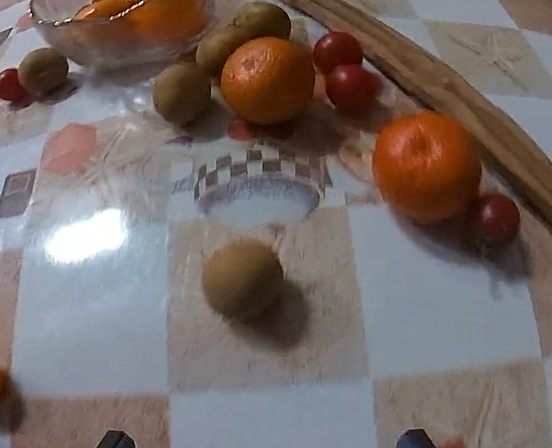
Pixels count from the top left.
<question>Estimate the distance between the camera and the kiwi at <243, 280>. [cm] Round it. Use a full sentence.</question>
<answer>The kiwi at <243, 280> has a depth from the camera of 12 cm.</answer>
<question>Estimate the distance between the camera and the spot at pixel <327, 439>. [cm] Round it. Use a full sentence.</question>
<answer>The spot at pixel <327, 439> has a depth from the camera of 12 cm.</answer>
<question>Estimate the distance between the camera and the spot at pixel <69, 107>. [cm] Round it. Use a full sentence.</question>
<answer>The spot at pixel <69, 107> has a depth from the camera of 20 cm.</answer>
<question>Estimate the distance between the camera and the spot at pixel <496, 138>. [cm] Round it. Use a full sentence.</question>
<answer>The spot at pixel <496, 138> has a depth from the camera of 16 cm.</answer>
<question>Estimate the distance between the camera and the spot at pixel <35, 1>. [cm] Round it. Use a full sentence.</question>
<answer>The spot at pixel <35, 1> has a depth from the camera of 18 cm.</answer>
